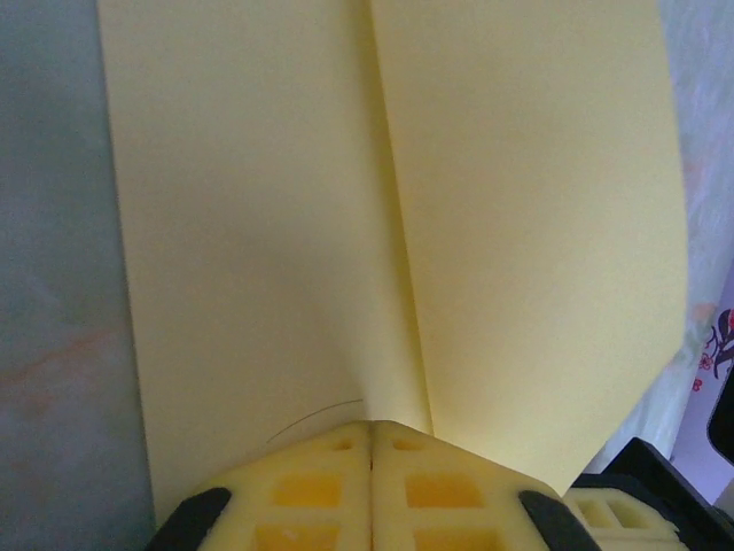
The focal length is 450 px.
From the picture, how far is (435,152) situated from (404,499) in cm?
6.4

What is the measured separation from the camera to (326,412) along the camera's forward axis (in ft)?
0.273

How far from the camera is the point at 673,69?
7.11 inches

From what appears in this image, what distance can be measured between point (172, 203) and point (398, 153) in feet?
0.145

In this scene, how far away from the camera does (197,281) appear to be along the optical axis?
0.060 m

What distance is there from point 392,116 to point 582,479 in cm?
14.1

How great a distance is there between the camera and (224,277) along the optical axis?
0.207 ft

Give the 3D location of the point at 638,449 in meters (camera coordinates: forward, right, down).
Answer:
(0.177, 0.108, 0.069)

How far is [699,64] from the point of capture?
0.673 feet

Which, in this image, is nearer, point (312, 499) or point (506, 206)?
point (312, 499)

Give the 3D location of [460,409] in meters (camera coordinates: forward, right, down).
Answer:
(0.116, 0.024, 0.034)

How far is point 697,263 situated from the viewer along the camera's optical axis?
338 millimetres

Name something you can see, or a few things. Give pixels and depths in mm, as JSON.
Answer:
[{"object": "thin yellow paper sheet", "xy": [264, 230], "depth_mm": 66}]

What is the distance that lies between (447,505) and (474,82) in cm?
8.2

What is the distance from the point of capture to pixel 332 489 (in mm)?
71

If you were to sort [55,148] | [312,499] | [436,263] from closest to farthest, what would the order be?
1. [55,148]
2. [312,499]
3. [436,263]

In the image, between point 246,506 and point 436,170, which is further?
point 436,170

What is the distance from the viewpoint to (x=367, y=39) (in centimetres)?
7.5
